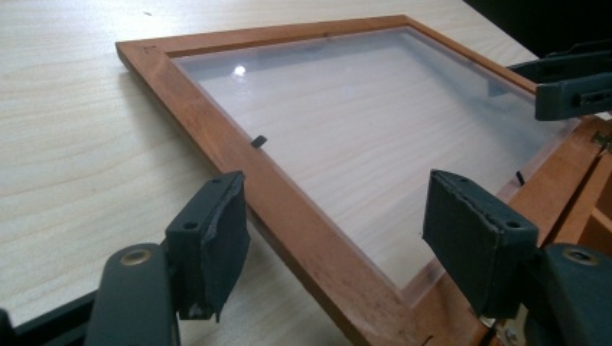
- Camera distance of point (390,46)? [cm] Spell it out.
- Twenty-nine centimetres
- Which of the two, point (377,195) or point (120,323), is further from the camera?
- Point (377,195)
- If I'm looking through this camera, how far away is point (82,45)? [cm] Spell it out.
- Seventeen centimetres
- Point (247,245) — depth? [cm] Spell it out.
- Ten centimetres
